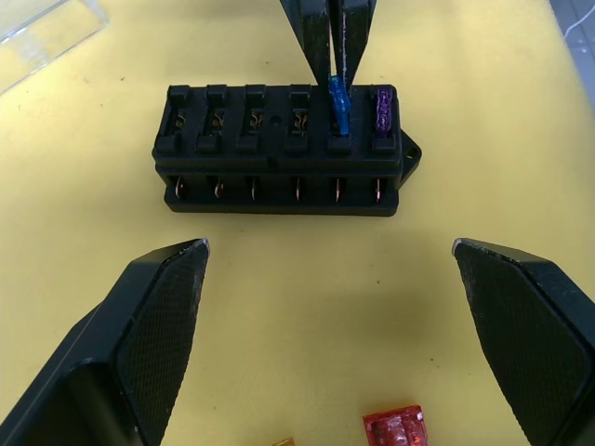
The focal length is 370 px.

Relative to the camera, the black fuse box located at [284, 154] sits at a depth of 12.6 cm.
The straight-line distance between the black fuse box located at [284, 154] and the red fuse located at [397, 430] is 9.3 cm.
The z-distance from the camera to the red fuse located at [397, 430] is 10.5 cm.
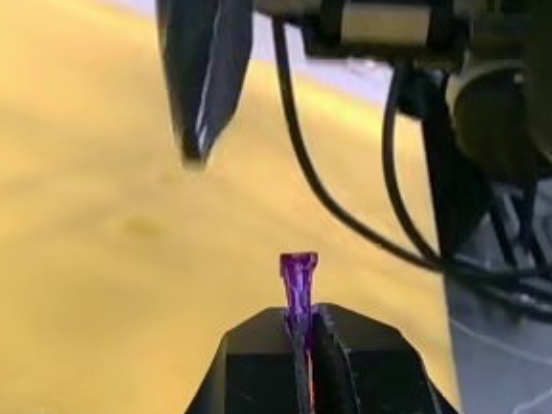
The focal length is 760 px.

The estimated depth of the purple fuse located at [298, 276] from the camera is 9.5 cm.
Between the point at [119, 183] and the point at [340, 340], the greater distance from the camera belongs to the point at [119, 183].
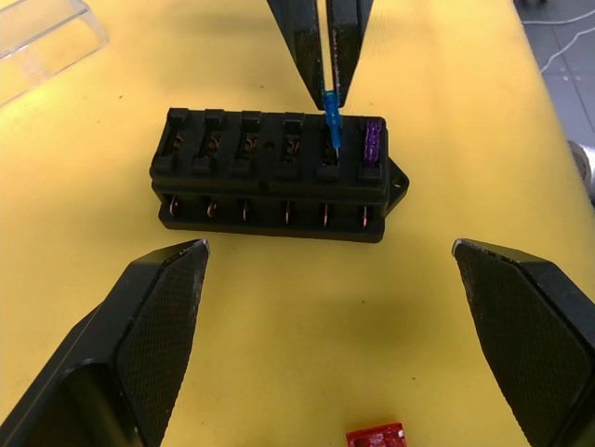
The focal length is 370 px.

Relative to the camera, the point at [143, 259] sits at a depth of 7.9 cm.
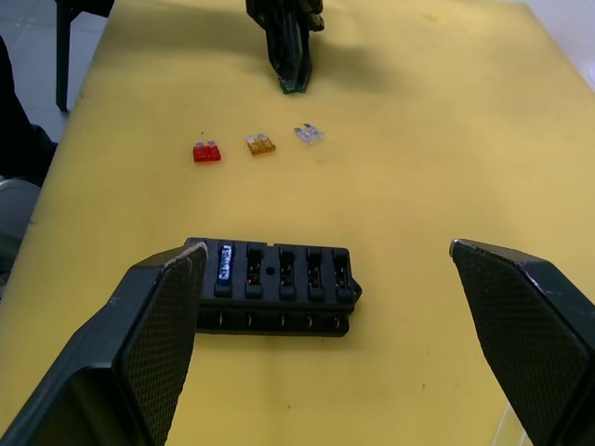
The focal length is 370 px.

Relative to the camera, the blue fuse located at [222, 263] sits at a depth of 17.9 cm.
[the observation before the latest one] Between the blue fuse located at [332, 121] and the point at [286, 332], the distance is 7.8 cm.
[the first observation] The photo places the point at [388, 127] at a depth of 12.4 cm.
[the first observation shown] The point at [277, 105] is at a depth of 13.4 cm.
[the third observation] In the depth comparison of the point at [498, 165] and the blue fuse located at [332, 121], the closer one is the blue fuse located at [332, 121].
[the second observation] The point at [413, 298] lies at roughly 37.6 cm from the camera.
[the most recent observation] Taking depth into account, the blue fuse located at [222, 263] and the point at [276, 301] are 3.2 cm apart.
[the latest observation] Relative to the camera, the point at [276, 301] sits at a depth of 17.5 cm.
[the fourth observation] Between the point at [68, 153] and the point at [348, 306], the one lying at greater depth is the point at [68, 153].
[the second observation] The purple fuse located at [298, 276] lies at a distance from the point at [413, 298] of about 29.1 cm.
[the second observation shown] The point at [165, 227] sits 35.9 cm from the camera.
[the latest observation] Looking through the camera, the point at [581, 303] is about 6.5 cm away.
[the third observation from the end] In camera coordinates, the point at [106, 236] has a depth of 33.9 cm.
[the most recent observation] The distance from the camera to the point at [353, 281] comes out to 18.8 cm.
